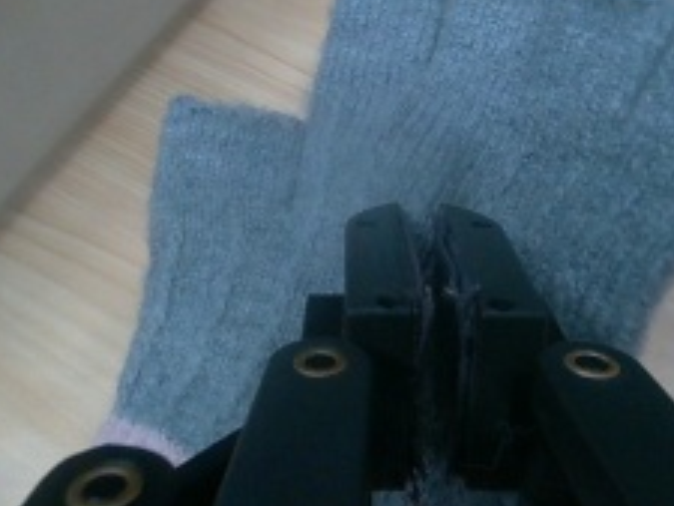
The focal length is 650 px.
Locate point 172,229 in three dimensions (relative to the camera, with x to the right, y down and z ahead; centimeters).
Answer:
(-4.3, -0.6, 17.0)

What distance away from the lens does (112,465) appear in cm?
6.1

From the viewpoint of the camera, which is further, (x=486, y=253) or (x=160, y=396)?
(x=160, y=396)

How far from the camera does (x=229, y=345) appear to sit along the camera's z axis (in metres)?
0.157

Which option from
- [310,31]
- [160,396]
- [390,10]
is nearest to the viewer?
[160,396]

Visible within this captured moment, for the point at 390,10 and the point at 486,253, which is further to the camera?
the point at 390,10

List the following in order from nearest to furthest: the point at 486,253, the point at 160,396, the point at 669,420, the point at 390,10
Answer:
1. the point at 669,420
2. the point at 486,253
3. the point at 160,396
4. the point at 390,10

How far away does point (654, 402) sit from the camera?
0.064m

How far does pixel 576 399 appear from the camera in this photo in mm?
65

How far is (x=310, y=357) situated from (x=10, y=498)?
0.141 metres

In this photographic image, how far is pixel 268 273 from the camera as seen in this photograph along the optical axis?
0.527ft

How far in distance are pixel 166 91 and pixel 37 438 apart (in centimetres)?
12.6

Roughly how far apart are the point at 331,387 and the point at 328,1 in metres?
0.214

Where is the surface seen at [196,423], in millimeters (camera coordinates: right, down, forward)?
(-32, 39, 151)

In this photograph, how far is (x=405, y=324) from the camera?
76 millimetres

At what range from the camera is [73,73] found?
0.702 ft

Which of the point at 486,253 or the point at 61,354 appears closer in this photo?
the point at 486,253

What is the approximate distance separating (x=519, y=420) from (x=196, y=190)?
11.7cm

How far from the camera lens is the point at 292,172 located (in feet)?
0.558

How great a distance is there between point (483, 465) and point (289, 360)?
0.028 m

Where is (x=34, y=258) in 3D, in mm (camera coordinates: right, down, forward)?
(-96, 2, 210)

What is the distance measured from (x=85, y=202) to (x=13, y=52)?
2.03 inches

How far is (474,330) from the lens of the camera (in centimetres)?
7.7
